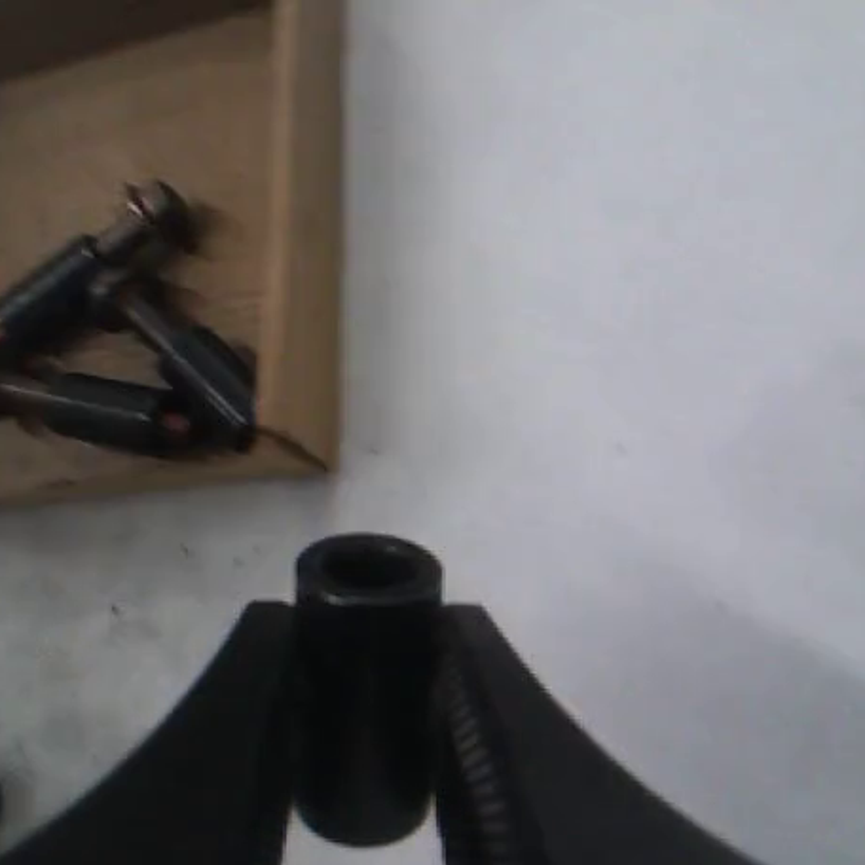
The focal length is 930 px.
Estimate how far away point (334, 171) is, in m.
0.251
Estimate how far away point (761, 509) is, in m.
0.196
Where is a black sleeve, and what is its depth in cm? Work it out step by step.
Pixel: (367, 693)
Endpoints: (368, 533), (368, 846)
Span in pixels = 846 - 533 = 313 px
Physical span ≈ 3.6 cm
Distance from the camera = focal length * physical span / span in pixels = 930 * 3.6 / 313 = 10.7 cm
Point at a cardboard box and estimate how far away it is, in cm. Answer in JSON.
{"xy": [315, 228], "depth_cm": 23.4}
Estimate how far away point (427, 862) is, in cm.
20.1
